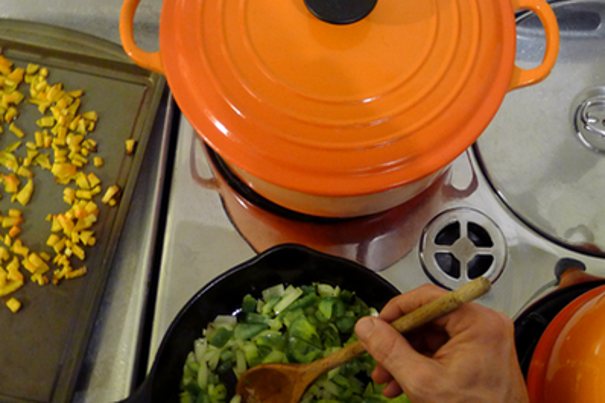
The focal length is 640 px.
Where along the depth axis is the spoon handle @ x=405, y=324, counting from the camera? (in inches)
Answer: 19.9 inches.
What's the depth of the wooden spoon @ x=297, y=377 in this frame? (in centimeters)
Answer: 56.6 centimeters.
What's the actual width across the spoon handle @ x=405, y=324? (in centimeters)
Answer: 1.2 centimeters.
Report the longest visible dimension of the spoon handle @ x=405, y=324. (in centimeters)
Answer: 16.2 centimeters.
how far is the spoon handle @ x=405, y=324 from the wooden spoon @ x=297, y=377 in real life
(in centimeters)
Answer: 12.2 centimeters.
